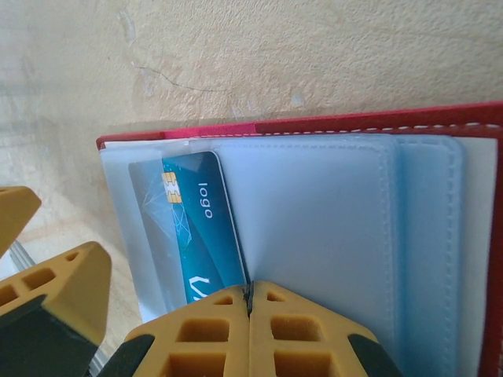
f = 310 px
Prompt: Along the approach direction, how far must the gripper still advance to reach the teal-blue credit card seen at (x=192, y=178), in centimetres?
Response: About 1.9 cm

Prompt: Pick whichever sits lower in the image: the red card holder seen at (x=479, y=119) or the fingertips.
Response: The fingertips

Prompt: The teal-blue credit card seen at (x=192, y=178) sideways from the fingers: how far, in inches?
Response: 0.7 in to the left

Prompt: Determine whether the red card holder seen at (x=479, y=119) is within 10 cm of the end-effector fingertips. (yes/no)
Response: Yes

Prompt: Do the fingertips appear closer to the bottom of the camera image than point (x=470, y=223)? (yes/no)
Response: Yes

